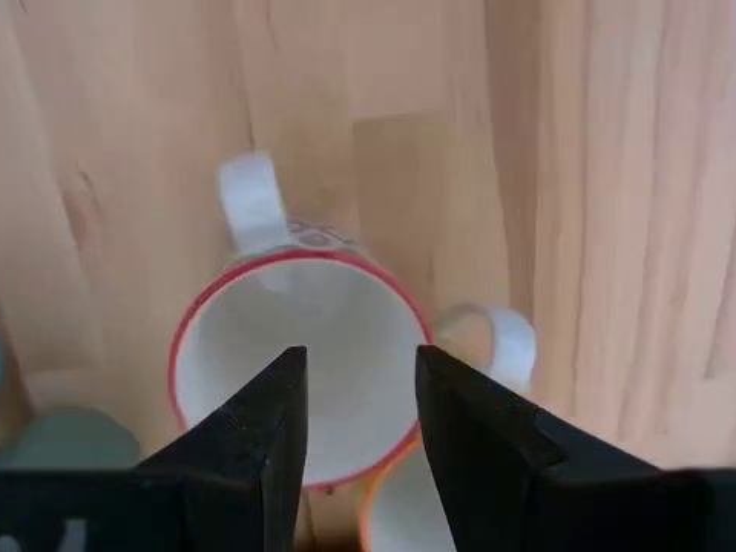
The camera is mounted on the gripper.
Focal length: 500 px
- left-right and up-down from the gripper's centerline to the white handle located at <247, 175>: Left: 3.4 cm / up: 3.2 cm.
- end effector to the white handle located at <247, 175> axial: 6.2 cm.
